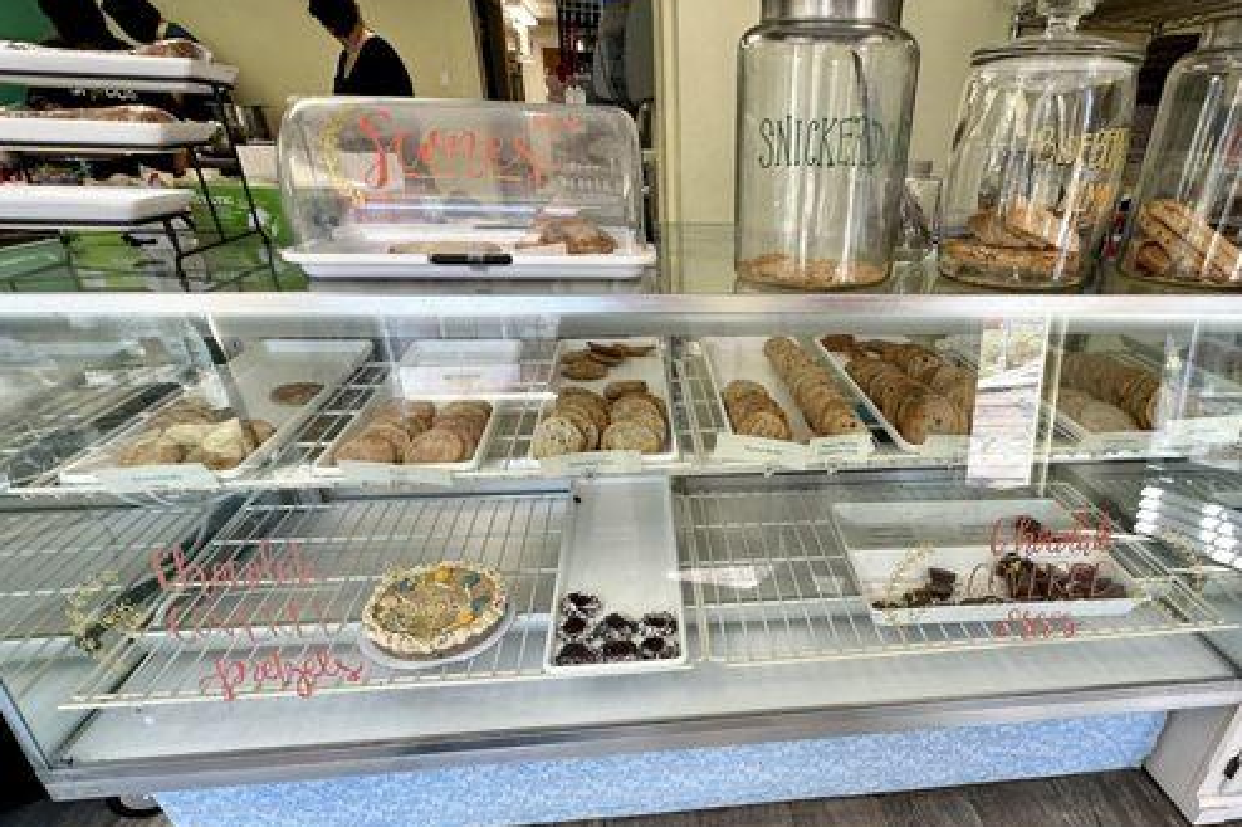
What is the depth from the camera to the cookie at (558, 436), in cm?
112.4
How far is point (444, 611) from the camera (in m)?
1.250
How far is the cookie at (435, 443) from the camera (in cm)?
112.2
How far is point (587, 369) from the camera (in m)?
1.368
